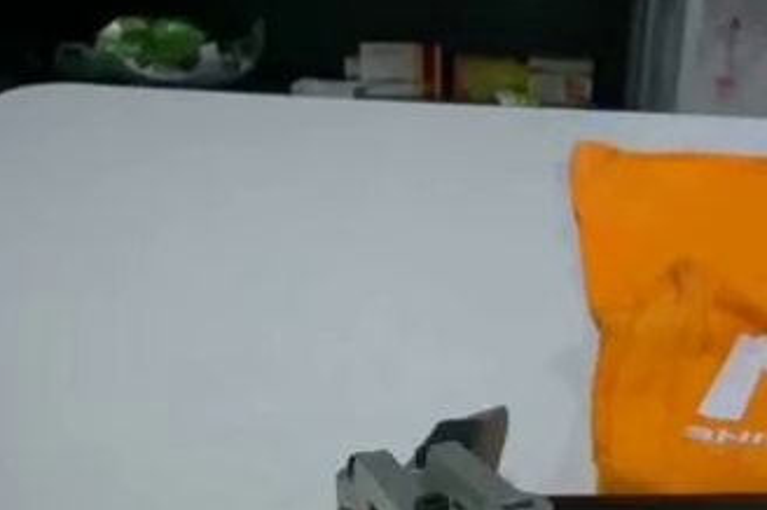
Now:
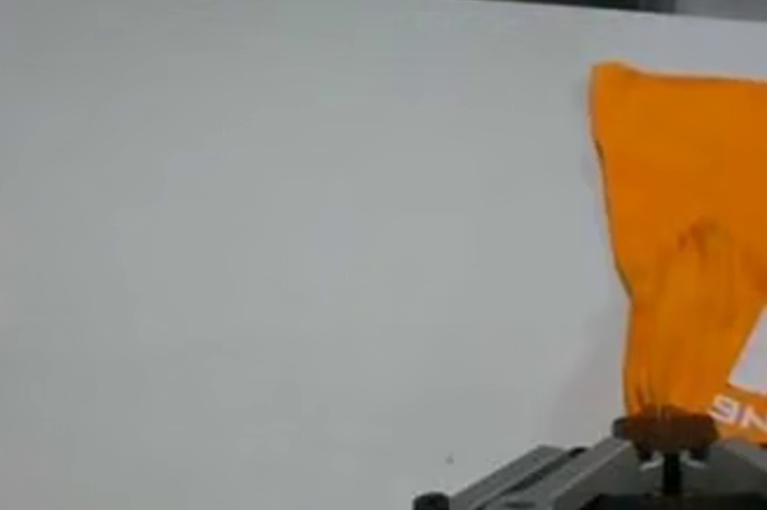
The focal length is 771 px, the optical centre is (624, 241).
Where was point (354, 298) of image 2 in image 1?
[342, 384]
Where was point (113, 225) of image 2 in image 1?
[97, 319]
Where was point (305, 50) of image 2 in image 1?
[305, 153]
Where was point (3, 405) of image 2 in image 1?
out of view
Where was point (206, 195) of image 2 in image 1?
[196, 288]
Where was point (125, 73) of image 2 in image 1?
[125, 178]
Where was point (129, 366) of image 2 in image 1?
[98, 458]
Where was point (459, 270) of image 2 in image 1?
[454, 354]
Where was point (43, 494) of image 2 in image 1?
out of view
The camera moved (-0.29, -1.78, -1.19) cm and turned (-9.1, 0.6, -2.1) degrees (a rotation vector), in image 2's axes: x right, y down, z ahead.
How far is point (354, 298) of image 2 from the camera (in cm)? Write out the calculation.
Same point in image 1: (342, 384)
Lens distortion: small
Without the rotation = (342, 384) rotated by (9.1, -0.6, 2.1) degrees = (334, 250)
Shift in y = 250 - 298 = -48 px
Pixels from centre = 250 - 241 = 9 px
Depth = (focal length * move down - pixels from centre * move ahead) / shift = (771 * (-1.78) - 9 * (-1.19)) / (-48) = (-1372.38 - (-10.71)) / (-48) = -1361.67 / (-48) = 28.4 cm
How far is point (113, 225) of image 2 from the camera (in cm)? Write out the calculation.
Same point in image 1: (97, 319)
Lens distortion: small
Without the rotation = (97, 319) rotated by (9.1, -0.6, 2.1) degrees = (86, 177)
Shift in y = 177 - 225 = -48 px
Pixels from centre = 177 - 241 = -64 px
Depth = (focal length * move down - pixels from centre * move ahead) / shift = (771 * (-1.78) - (-64) * (-1.19)) / (-48) = (-1372.38 - 76.16) / (-48) = -1448.54 / (-48) = 30.2 cm
